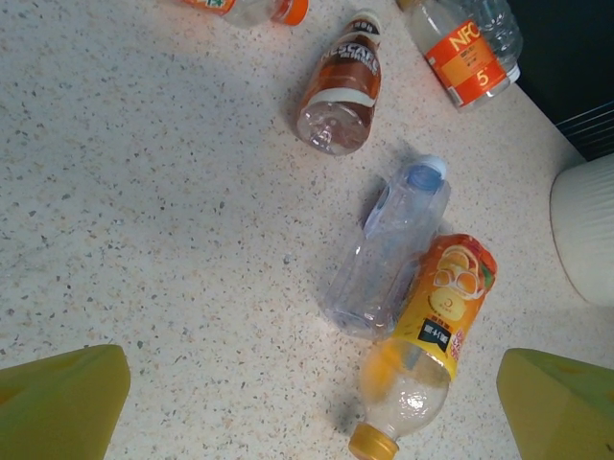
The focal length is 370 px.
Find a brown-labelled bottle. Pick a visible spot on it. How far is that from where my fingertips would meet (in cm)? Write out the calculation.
Where the fingertips would meet: at (312, 366), depth ≈ 9.3 cm
Brown-labelled bottle: at (344, 86), depth ≈ 27.3 cm
Ahead = object depth - fingertip depth = 27.3 - 9.3 = 18.0 cm
Right of the fingertips ≈ 2.7 cm
Down from the fingertips ≈ -13.9 cm
Straight-line distance = sqrt(ahead^2 + right^2 + down^2) = sqrt(18.0^2 + 2.7^2 + (-13.9)^2) = 22.9 cm
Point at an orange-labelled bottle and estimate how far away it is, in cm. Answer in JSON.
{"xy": [465, 53], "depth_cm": 40.1}
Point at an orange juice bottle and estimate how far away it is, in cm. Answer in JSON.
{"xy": [432, 335], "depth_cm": 27.6}
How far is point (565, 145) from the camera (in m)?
0.627
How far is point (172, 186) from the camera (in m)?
0.250
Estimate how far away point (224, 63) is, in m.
0.291
